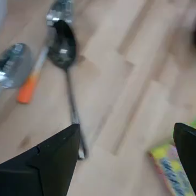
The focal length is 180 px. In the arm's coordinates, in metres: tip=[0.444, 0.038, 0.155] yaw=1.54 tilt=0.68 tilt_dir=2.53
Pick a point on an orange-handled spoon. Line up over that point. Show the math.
Orange-handled spoon: pixel (4, 60)
Going straight down, the gripper lands at: (73, 134)
Offset right in the image: about -0.096 m
Offset up in the image: about 0.091 m
Image right, in the arm's axes = (cos(yaw), sin(yaw)) = (cos(1.54), sin(1.54)) = (0.031, 1.000)
Image up, in the arm's axes = (-sin(yaw), cos(yaw)) = (-1.000, 0.031)
Move = offset right * image right + offset up * image up = -0.096 * (0.031, 1.000) + 0.091 * (-1.000, 0.031) = (-0.094, -0.093) m
New position = tip + move = (0.444, 0.038) + (-0.094, -0.093) = (0.350, -0.055) m
Length of the move = sqrt((-0.094)^2 + (-0.093)^2) = 0.132 m
Lined up already (within 0.02 m)? 0.132 >= 0.02, so no
